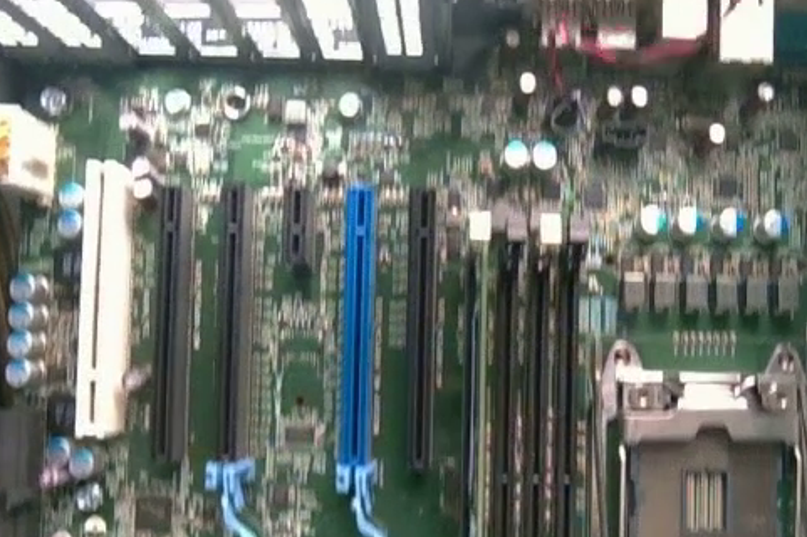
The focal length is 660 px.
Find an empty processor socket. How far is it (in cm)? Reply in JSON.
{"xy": [703, 505], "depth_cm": 22.1}
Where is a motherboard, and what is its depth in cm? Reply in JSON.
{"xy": [304, 396], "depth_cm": 22.2}
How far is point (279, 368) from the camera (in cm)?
22.2
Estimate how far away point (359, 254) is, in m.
0.218
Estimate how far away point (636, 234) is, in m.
0.226
